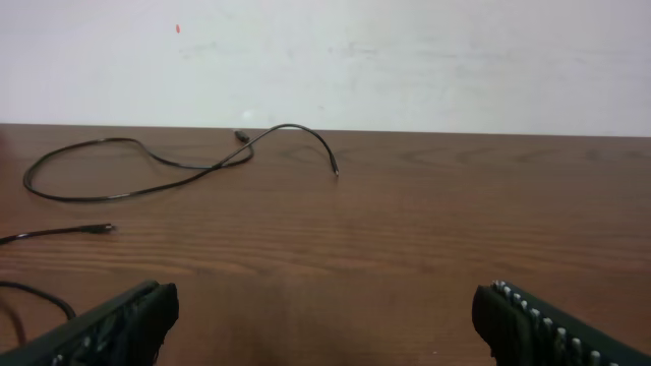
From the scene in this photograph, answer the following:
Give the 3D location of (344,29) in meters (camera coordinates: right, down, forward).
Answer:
(0.025, -0.247, 0.530)

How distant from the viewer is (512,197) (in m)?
0.45

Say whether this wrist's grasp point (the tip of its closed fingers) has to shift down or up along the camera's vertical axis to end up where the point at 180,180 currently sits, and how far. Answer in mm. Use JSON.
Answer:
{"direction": "up", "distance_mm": 38}

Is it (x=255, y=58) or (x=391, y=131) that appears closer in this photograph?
(x=255, y=58)

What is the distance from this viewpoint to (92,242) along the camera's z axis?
340 mm

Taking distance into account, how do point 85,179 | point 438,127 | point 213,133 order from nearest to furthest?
point 85,179 → point 213,133 → point 438,127

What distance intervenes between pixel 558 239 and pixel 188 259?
40.5 centimetres

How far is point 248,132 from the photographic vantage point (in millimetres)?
589

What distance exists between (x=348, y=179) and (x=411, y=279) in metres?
0.19

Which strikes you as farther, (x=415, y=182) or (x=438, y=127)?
(x=438, y=127)

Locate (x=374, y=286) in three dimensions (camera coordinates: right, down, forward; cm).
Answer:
(4.3, 9.6, 30.7)

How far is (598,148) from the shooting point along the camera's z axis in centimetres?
59.5

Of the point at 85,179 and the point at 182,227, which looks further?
the point at 85,179

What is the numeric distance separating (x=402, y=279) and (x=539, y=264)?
151mm

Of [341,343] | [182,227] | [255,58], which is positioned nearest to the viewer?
[341,343]

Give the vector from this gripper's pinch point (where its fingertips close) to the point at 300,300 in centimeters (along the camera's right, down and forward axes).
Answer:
(-2.4, 6.9, 19.5)

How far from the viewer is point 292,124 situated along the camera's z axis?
606 millimetres

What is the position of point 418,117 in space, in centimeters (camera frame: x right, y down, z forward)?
(16.6, -12.2, 61.0)

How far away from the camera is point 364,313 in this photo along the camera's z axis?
11.07 inches

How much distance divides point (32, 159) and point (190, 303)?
0.40m

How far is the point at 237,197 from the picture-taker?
1.374 feet

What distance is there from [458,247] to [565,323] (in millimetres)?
305

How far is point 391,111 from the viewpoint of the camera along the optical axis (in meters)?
0.60

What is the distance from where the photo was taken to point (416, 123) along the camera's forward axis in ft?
2.02

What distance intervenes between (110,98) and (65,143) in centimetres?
10.5

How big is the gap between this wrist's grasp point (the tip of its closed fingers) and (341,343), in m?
0.19

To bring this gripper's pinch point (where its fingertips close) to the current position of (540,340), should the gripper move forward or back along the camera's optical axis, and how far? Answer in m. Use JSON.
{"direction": "back", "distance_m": 0.022}
